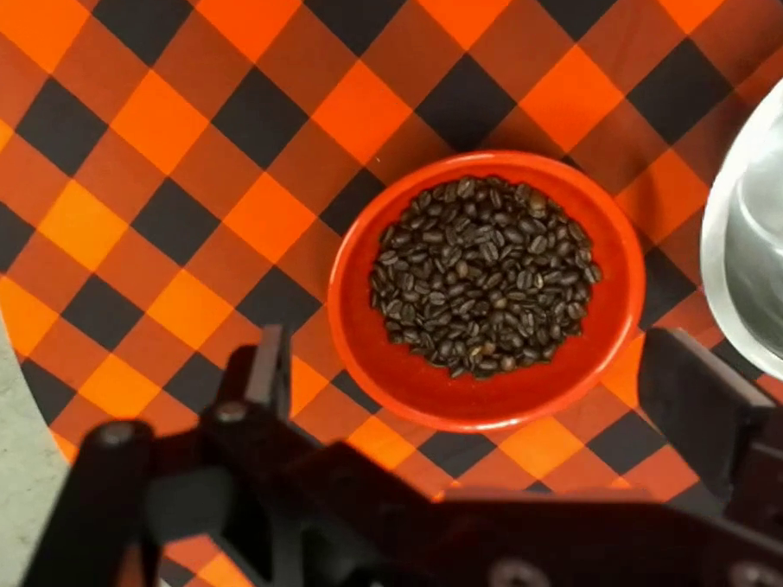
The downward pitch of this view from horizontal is 64°.
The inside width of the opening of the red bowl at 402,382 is 148 millimetres.
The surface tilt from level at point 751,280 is 52°.
